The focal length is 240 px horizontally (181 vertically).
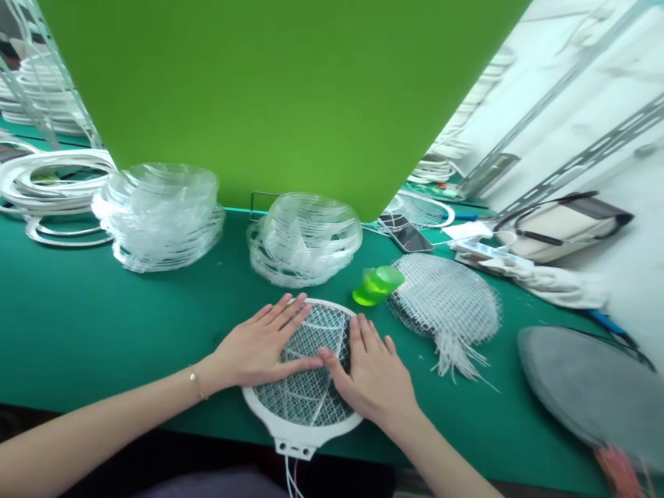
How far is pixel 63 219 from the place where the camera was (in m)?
0.400

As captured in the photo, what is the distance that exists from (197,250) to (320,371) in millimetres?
331

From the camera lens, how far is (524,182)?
2.943 feet

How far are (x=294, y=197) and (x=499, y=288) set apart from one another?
19.77 inches

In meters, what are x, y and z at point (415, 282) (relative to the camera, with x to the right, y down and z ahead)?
(0.150, 0.083, 0.490)

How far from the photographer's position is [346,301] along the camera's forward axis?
0.445m

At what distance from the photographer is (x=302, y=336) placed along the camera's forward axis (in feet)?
1.145

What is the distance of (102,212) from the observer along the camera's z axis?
0.289 metres

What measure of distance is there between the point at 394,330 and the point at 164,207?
0.464 m

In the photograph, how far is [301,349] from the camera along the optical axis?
1.100 feet

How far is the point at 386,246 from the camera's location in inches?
24.06

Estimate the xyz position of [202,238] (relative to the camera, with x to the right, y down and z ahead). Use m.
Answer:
(-0.241, -0.027, 0.413)

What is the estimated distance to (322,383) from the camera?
0.308 meters

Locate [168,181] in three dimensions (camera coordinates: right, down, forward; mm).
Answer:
(-309, -173, 415)

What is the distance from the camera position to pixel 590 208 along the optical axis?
0.636 meters

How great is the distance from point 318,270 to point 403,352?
21.7 centimetres
